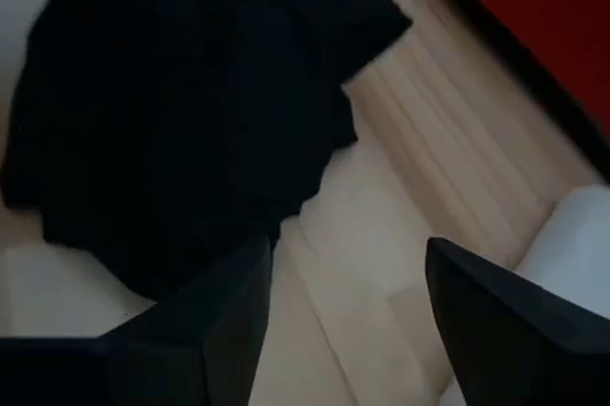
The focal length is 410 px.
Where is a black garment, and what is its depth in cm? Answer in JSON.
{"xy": [177, 117], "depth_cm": 20.3}
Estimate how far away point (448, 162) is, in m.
0.34
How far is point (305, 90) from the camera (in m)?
0.24
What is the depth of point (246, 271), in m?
0.08
